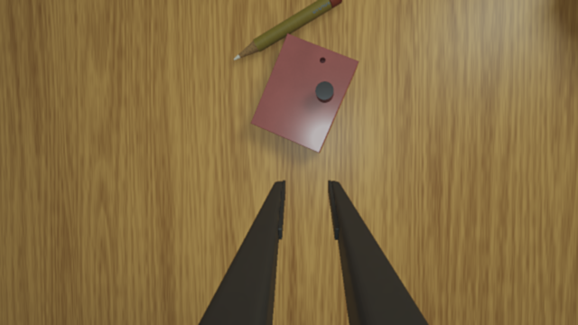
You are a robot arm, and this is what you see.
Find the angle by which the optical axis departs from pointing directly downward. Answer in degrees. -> 8
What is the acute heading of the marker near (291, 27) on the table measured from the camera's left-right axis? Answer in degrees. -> 28
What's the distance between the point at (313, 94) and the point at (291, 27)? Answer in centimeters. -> 6
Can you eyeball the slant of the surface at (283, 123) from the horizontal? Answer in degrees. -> 0
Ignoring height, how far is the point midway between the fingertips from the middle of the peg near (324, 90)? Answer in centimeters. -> 6
